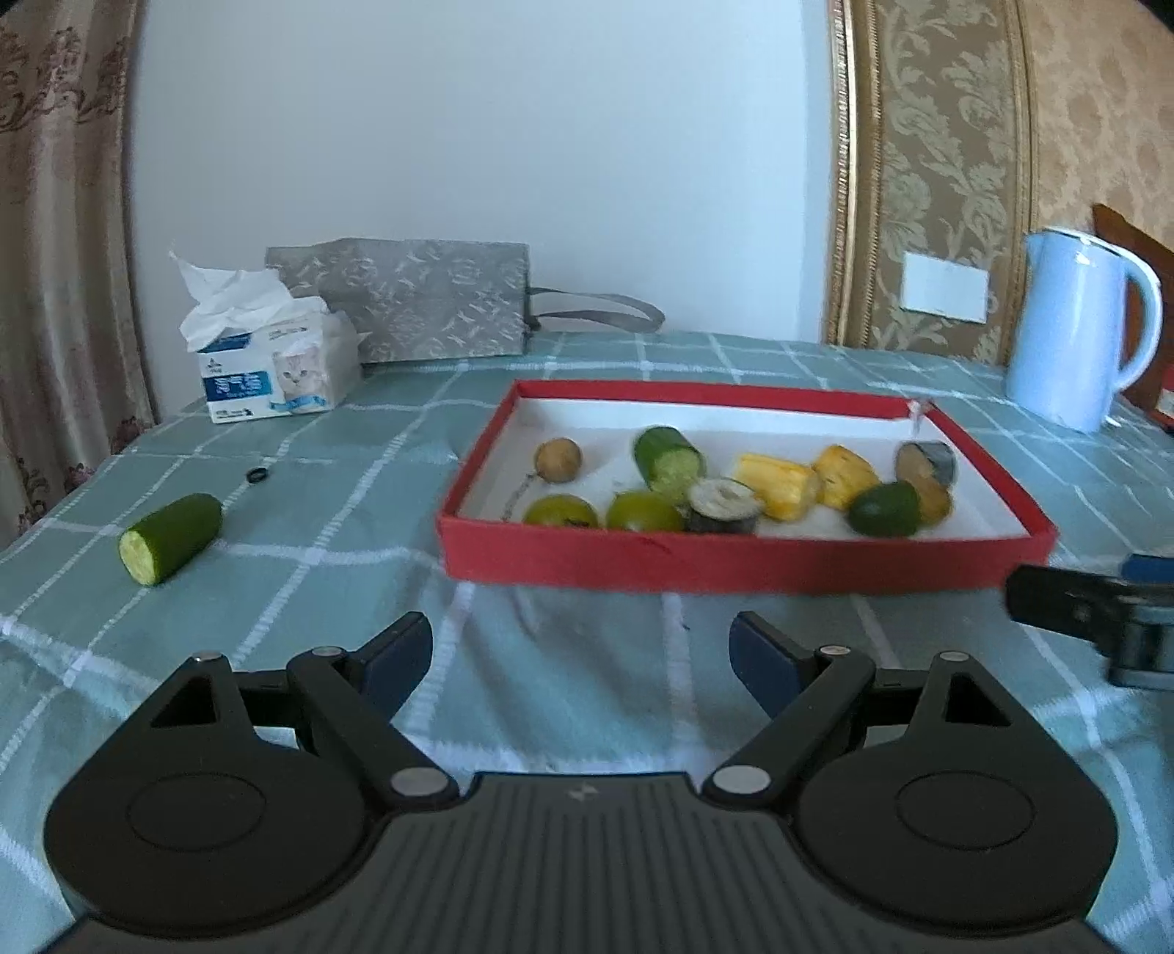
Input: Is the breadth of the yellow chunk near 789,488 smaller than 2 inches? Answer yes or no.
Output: yes
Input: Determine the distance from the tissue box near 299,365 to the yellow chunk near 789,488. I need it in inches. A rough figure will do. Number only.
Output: 15
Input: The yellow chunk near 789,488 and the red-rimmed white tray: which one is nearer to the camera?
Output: red-rimmed white tray
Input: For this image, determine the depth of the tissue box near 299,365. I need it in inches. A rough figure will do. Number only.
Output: 16
